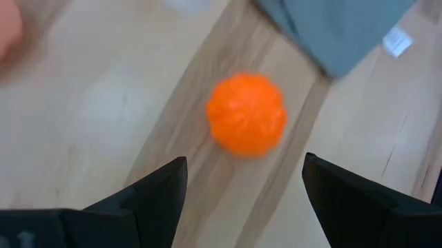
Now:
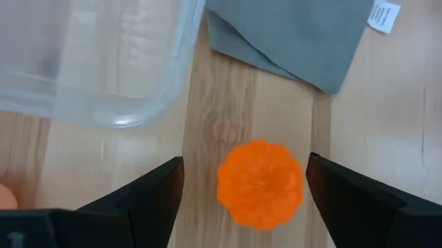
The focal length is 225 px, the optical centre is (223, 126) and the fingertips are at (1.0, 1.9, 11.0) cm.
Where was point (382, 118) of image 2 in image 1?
[366, 120]
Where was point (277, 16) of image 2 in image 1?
out of view
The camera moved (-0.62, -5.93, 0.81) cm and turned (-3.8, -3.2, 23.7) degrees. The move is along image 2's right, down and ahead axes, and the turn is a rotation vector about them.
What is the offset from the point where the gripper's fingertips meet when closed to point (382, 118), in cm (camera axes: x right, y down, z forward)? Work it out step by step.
Same point in image 1: (366, 120)
Lens distortion: small
Without the rotation = (366, 120) rotated by (3.8, 3.2, -23.7) degrees = (367, 42)
Shift in y = 42 − 118 = -76 px
Pixels from centre = 42 − 126 = -84 px
Depth = (focal length × move down − pixels from centre × move ahead) ÷ shift = (225 × (-5.93) − (-84) × 0.81) ÷ (-76) = (-1334.25 − (-68.04)) ÷ (-76) = -1266.21 ÷ (-76) = 16.7 cm
Right of the camera ≈ 12.1 cm
Down from the camera ≈ -0.6 cm
Offset = (right, down, depth) − fingertips = (12.1, -0.6, 16.7) − (1.0, 1.9, 11.0) = (11.1, -2.5, 5.7) cm
Is that point where the fingertips would close? no
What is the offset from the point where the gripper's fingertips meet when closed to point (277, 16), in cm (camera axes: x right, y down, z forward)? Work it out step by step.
Same point in image 1: out of view, so can't triangulate
Depth by eye ≈ 15.4 cm
Right of the camera ≈ 3.8 cm
Down from the camera ≈ -7.7 cm
Offset = (right, down, depth) − fingertips = (3.8, -7.7, 15.4) − (1.0, 1.9, 11.0) = (2.8, -9.6, 4.4) cm
Is that point where the fingertips would close? no
